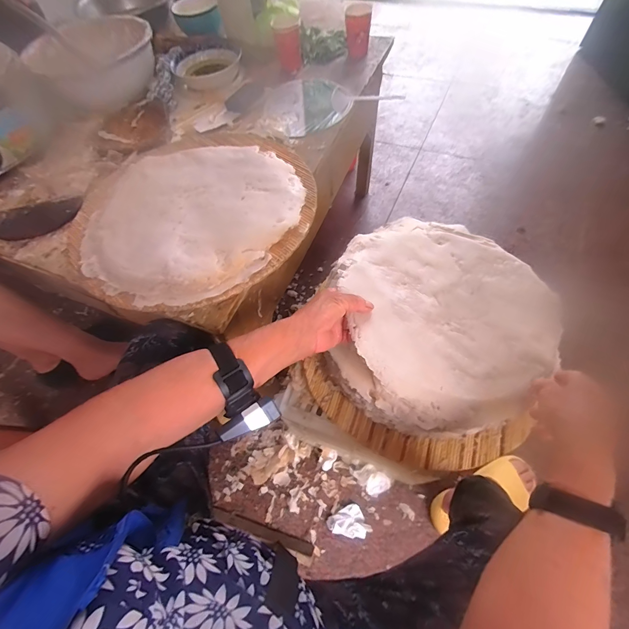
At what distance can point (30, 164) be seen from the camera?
62.2cm

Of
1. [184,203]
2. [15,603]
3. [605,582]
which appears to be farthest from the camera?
[184,203]

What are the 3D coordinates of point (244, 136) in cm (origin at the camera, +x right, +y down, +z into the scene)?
(-14.2, -35.8, 63.9)

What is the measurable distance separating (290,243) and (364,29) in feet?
2.08

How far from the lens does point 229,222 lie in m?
0.52

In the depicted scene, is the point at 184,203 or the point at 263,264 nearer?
the point at 263,264

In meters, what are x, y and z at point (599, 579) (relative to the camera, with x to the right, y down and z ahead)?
(0.225, 0.209, 0.250)

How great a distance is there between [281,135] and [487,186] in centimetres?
92.6

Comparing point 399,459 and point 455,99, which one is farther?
point 455,99

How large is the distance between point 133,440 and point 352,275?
1.097ft

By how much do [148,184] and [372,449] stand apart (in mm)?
601

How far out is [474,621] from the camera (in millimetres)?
260

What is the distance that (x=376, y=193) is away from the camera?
1216mm

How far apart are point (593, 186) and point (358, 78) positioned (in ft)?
3.38

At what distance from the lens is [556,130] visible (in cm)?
131.9

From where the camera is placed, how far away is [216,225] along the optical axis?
51.3 cm

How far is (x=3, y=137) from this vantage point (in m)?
0.59

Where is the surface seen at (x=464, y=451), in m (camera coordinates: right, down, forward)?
(0.246, 0.225, 0.520)

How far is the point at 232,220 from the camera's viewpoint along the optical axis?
1.700ft

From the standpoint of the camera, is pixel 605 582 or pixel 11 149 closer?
pixel 605 582

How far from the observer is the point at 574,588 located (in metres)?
0.24

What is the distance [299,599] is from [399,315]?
0.34 meters

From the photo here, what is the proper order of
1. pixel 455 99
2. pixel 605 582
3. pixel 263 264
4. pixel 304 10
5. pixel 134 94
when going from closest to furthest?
pixel 605 582 < pixel 263 264 < pixel 134 94 < pixel 455 99 < pixel 304 10
